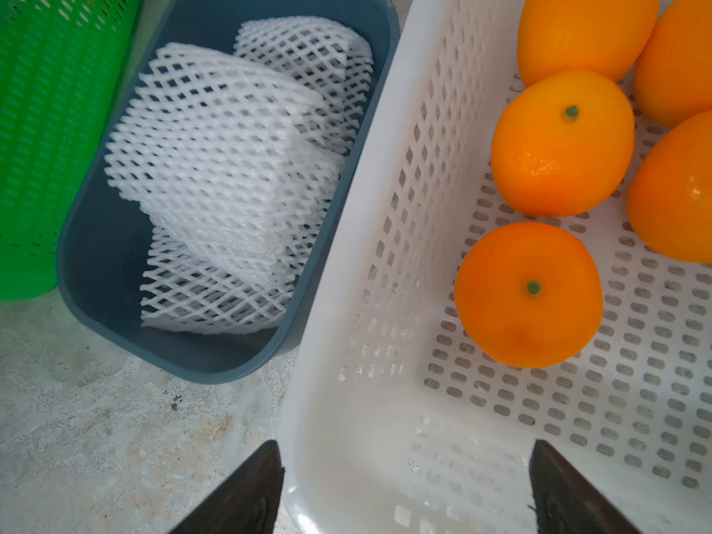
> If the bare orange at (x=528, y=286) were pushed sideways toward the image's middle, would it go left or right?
Left
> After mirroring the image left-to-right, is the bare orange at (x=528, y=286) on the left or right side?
Left
